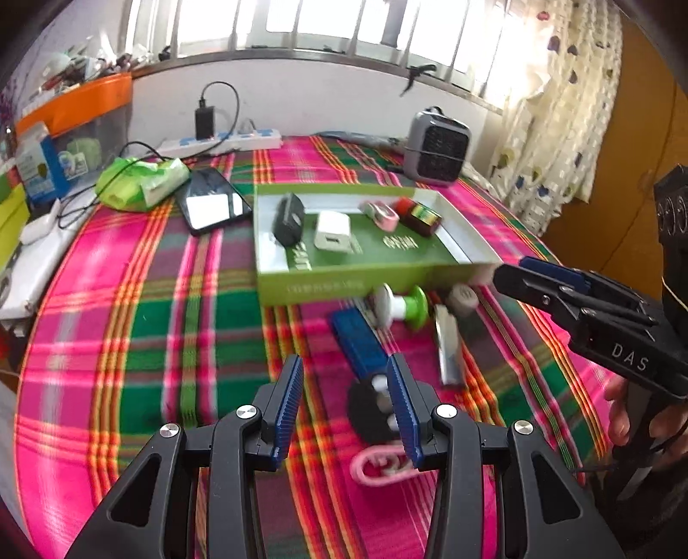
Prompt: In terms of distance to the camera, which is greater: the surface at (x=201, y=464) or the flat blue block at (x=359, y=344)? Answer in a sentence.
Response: Of the surface at (x=201, y=464) and the flat blue block at (x=359, y=344), the camera is farther from the flat blue block at (x=359, y=344).

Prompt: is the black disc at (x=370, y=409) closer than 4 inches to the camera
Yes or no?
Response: no

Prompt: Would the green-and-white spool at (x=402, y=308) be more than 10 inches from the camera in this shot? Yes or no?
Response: no

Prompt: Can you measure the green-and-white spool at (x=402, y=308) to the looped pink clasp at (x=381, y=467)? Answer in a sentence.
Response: distance from the green-and-white spool at (x=402, y=308) to the looped pink clasp at (x=381, y=467) is roughly 11.0 centimeters

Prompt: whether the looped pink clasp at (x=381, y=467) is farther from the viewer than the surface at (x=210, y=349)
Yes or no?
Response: no

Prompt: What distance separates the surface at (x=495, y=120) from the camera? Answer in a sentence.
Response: The z-distance from the camera to the surface at (x=495, y=120) is 58.9 centimeters.

